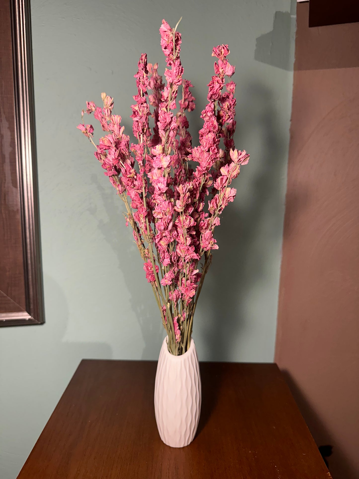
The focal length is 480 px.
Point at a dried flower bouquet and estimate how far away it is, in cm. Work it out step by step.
Location: (173, 177)
Opposite edges: (165, 22), (177, 352)
Size in the image = sqrt((177 - 165)^2 + (352 - 22)^2) = 330 px
Physical size ≈ 57.6 cm
Depth = focal length * physical size / size in the image = 480 * 57.6 / 330 = 83.8 cm
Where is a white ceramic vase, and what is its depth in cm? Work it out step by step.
Location: (177, 396)
Opposite edges: (166, 336), (176, 447)
Size in the image = sqrt((176 - 166)^2 + (447 - 336)^2) = 111 px
Physical size ≈ 20.7 cm
Depth = focal length * physical size / size in the image = 480 * 20.7 / 111 = 89.5 cm
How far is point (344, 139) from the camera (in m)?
1.043
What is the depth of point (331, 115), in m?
1.047
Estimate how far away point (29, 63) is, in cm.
106.9
